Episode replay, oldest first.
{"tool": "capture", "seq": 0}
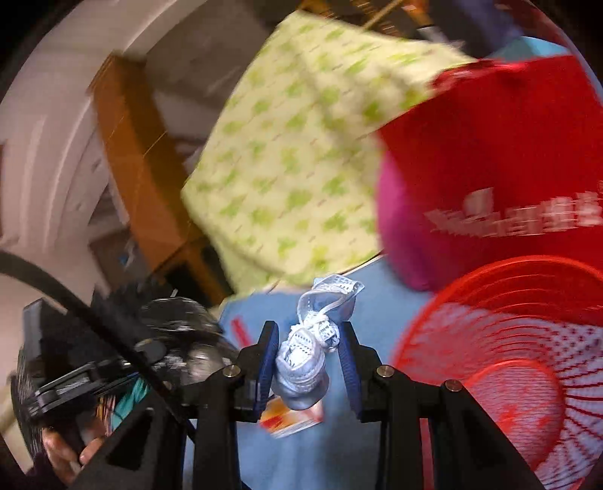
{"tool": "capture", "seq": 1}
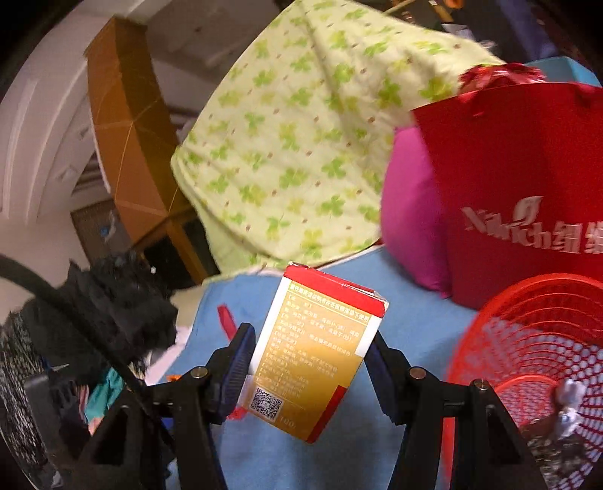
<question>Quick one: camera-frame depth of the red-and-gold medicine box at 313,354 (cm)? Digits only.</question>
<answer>9.1</answer>
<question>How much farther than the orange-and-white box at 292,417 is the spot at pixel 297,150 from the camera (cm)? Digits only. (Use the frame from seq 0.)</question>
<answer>73.7</answer>
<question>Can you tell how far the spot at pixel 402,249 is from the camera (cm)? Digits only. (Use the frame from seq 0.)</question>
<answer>46.2</answer>
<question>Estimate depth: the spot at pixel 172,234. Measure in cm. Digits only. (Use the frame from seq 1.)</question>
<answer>99.6</answer>
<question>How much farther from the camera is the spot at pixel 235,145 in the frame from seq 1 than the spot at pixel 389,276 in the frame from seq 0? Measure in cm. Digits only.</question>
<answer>37.1</answer>
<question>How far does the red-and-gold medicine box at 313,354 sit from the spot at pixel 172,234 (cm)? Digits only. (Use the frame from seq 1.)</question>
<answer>113.1</answer>
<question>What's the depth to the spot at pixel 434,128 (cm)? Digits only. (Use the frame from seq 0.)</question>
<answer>17.9</answer>
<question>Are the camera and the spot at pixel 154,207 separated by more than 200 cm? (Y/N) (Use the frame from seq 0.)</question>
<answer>N</answer>
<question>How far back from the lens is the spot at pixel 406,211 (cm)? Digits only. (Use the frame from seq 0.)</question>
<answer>41.9</answer>
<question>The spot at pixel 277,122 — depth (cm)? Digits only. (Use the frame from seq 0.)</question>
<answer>99.5</answer>
